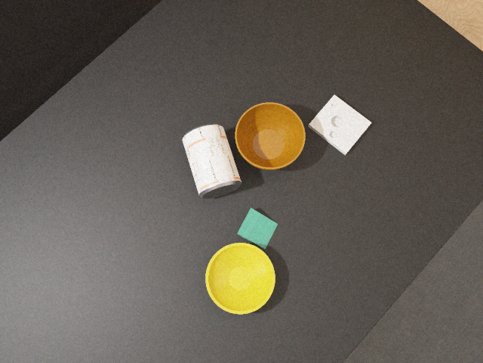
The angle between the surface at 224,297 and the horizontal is 41 deg.
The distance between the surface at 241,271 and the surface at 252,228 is 74 millimetres.
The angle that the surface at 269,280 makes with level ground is 48 deg.
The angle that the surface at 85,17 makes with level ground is 90 deg.
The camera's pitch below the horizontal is 76 deg.
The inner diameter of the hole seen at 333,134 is 13 millimetres.
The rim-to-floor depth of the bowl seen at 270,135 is 48 millimetres.
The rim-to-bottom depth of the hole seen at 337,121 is 10 millimetres.
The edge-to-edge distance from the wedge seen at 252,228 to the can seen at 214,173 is 40 millimetres.
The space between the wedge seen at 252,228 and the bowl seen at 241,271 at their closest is 17 millimetres.
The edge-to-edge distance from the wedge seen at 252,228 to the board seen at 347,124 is 174 millimetres.
